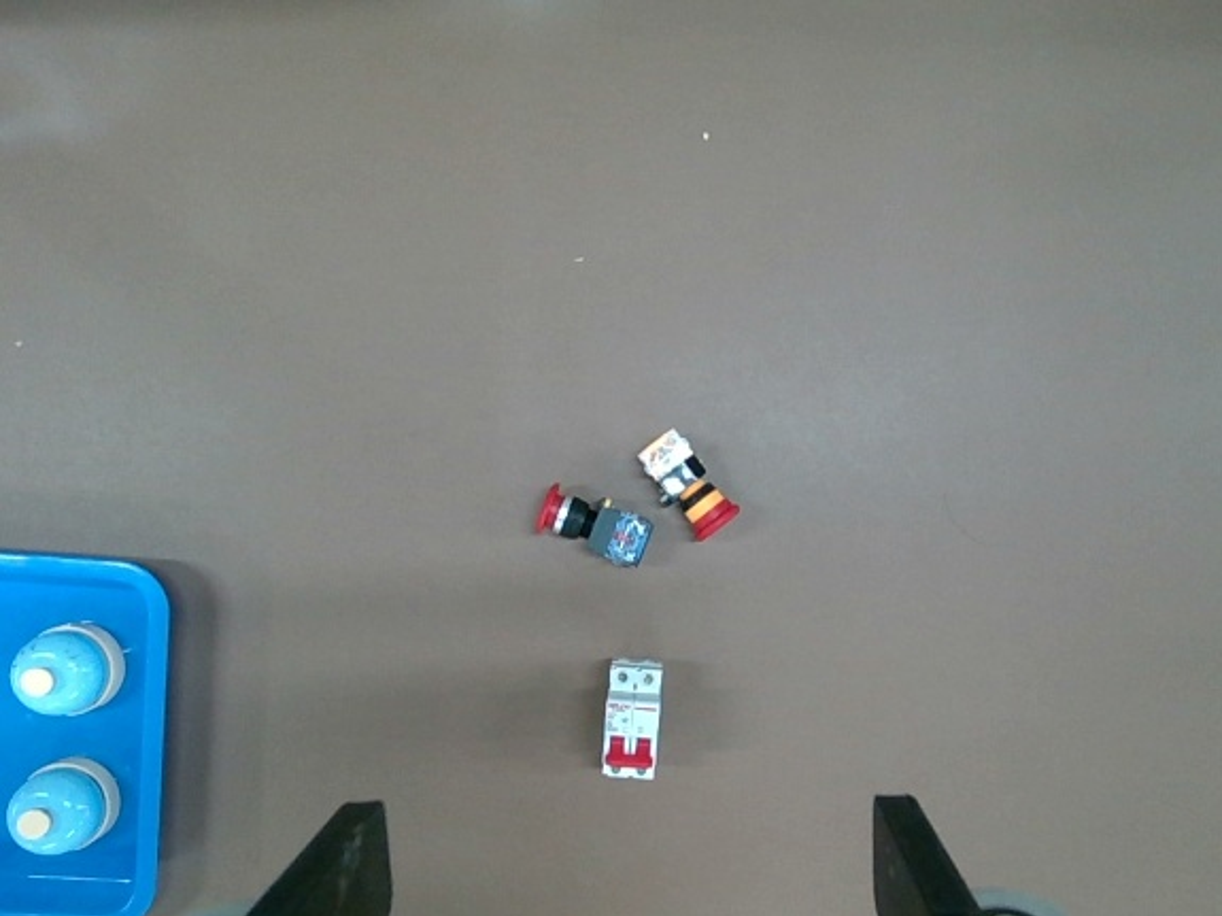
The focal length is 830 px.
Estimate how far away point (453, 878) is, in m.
0.61
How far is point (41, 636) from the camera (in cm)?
55.9
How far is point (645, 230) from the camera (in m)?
0.59
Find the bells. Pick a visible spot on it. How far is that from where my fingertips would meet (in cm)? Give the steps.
Where the fingertips would meet: pixel (630, 812), depth ≈ 16.4 cm
Bells: pixel (60, 808), depth ≈ 55.8 cm
Ahead = object depth − fingertip depth = 55.8 − 16.4 = 39.4 cm
Right of the fingertips ≈ -41.7 cm
Down from the fingertips ≈ 14.3 cm
Distance = √(ahead² + right² + down²) = √(39.4² + (-41.7)² + 14.3²) = 59.1 cm
